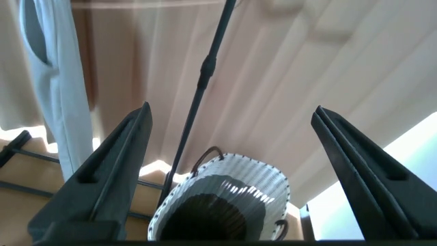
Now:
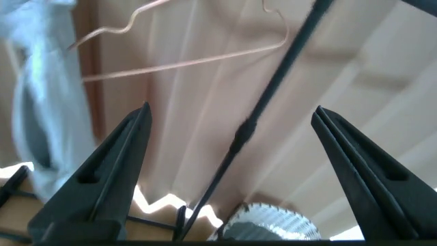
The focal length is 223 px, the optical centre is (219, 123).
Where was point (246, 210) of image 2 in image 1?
[221, 159]
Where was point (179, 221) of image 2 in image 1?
[167, 184]
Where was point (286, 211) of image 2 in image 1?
[258, 162]
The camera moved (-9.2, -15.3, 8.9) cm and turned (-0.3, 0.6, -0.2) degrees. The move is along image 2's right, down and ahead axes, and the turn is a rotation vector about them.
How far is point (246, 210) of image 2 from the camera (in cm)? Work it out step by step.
Same point in image 1: (221, 159)
Lens distortion: small
With the camera's turn undone = (221, 159) rotated by (0.3, -0.6, 0.2) degrees = (219, 158)
Disparity in y = 158 − 210 = -52 px
Pixels from centre = 158 − 123 = 35 px
Depth = (focal length × move down − pixels from centre × move ahead) / disparity = (223 × (-15.3) − 35 × 8.9) / (-52) = (-3411.9 − 311.5) / (-52) = -3723.4 / (-52) = 71.6 cm
